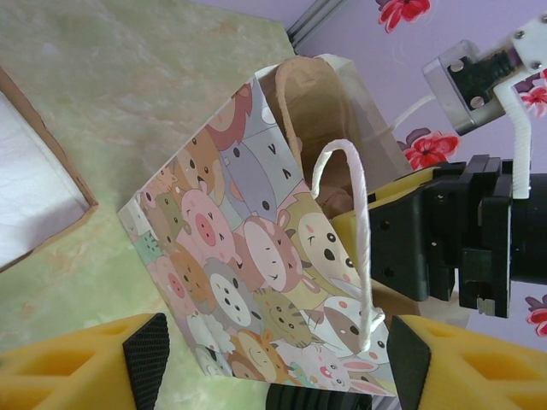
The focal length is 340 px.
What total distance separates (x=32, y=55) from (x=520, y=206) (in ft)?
1.541

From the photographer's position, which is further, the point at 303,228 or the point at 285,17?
the point at 285,17

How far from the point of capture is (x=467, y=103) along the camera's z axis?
6.01 inches

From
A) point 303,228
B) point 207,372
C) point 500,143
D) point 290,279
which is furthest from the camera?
point 500,143

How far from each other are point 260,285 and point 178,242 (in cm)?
9.7

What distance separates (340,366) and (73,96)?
0.394m

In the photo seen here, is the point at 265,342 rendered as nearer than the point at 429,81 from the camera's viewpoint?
No

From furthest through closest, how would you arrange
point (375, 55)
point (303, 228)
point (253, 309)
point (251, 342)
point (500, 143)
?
point (375, 55)
point (500, 143)
point (251, 342)
point (253, 309)
point (303, 228)

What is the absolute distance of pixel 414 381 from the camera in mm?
72

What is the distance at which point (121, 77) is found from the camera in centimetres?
43.1

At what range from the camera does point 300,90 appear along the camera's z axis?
0.220m

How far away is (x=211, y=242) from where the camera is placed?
255mm

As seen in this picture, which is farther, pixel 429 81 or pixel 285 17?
pixel 285 17

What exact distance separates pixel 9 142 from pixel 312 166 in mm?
275

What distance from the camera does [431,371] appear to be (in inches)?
2.57

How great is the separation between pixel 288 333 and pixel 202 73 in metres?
0.429

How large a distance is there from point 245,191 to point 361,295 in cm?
8.9

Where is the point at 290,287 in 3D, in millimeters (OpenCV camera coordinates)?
(11, 53, 215)

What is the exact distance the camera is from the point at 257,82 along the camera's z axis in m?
0.171

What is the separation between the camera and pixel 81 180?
12.31 inches

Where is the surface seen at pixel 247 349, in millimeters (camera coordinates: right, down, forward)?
(-23, 127, 292)

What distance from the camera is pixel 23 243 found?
0.290 metres

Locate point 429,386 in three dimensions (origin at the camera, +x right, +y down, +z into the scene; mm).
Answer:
(31, 36, 66)
